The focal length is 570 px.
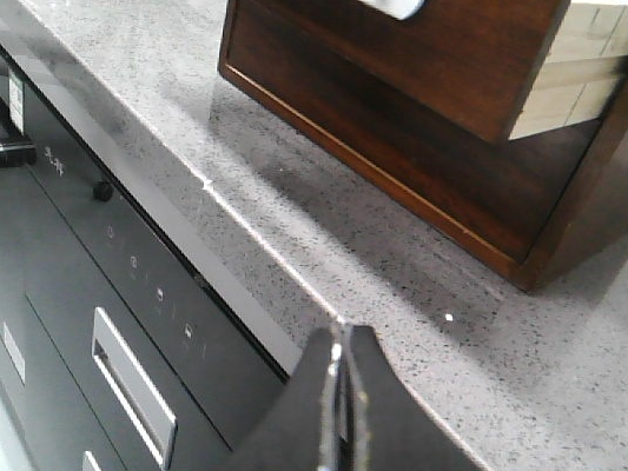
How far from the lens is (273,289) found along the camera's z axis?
1.112 ft

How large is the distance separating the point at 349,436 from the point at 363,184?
0.34m

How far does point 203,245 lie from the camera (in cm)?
40.3

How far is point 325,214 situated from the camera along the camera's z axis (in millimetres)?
382

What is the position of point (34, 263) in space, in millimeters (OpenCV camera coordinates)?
(-351, 34, 754)

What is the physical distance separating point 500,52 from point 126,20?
19.29 inches

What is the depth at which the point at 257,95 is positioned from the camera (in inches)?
20.03

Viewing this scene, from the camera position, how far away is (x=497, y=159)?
13.68 inches

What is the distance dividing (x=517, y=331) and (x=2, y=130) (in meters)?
0.69

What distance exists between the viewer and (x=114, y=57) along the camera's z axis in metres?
0.52

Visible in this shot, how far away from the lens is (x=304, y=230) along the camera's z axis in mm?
362

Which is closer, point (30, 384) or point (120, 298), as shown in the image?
point (120, 298)

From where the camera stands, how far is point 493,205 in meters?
0.36

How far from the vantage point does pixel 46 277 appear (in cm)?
72.6

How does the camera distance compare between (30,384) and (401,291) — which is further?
(30,384)

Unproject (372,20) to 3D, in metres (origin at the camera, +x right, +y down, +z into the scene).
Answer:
(0.028, -0.102, 0.268)

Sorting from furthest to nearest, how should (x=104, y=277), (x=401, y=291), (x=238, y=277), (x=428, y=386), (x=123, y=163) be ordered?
(x=104, y=277) → (x=123, y=163) → (x=238, y=277) → (x=401, y=291) → (x=428, y=386)

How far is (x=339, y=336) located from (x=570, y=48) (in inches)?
7.35

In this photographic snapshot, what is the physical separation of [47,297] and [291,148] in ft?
1.47

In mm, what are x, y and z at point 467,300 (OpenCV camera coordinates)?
(91, 39, 339)

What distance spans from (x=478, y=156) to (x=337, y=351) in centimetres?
28.2

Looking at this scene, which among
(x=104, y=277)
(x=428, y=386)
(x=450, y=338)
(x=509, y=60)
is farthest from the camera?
(x=104, y=277)

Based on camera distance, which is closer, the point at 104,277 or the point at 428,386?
the point at 428,386
